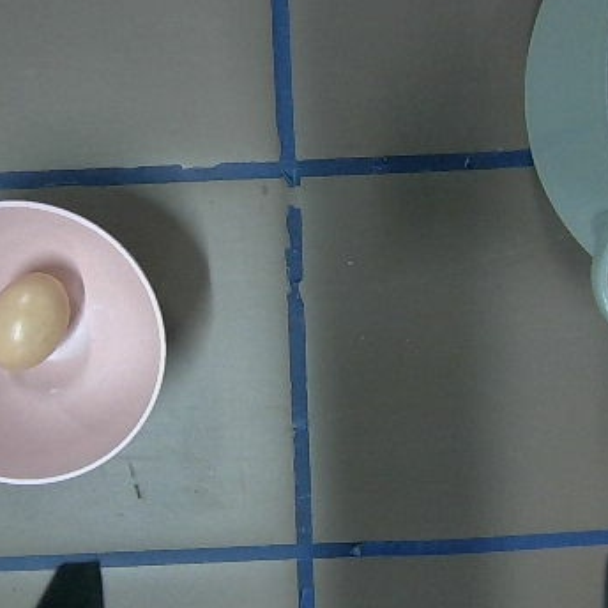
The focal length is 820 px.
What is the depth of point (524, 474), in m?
0.506
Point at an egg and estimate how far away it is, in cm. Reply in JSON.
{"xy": [29, 313], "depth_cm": 44.8}
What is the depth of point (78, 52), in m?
0.466
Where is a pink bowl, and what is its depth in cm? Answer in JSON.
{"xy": [45, 423], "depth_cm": 47.1}
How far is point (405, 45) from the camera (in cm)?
46.6
